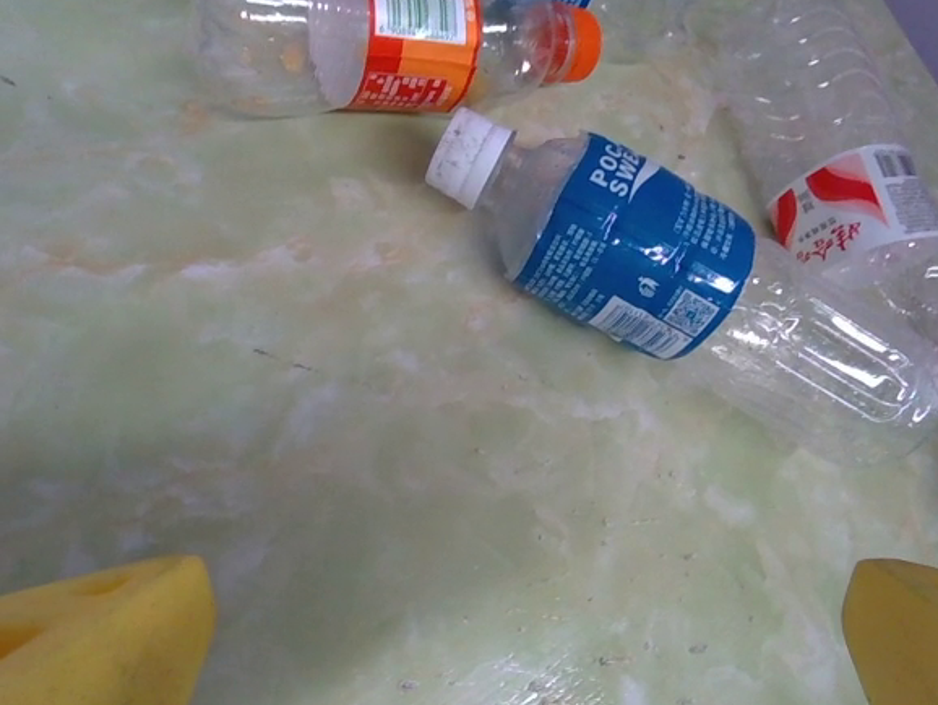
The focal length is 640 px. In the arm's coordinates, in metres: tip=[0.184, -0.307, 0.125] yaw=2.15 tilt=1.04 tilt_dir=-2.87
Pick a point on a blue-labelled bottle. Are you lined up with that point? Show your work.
Blue-labelled bottle: pixel (604, 234)
Going straight down, the gripper lands at: (352, 602)
Offset right in the picture ≈ 0.054 m
Offset up in the picture ≈ 0.110 m
Picture right, in the arm's axes = (cos(yaw), sin(yaw)) = (cos(2.15), sin(2.15)) = (-0.547, 0.837)
Picture up, in the arm's axes = (-sin(yaw), cos(yaw)) = (-0.837, -0.547)
Move = offset right * picture right + offset up * picture up = 0.054 * (-0.547, 0.837) + 0.110 * (-0.837, -0.547) = (-0.122, -0.015) m
New position = tip + move = (0.184, -0.307) + (-0.122, -0.015) = (0.062, -0.322) m
Distance to move = sqrt((-0.122)^2 + (-0.015)^2) = 0.123 m
Lined up (within 0.02 m)? 0.123 >= 0.02, so no
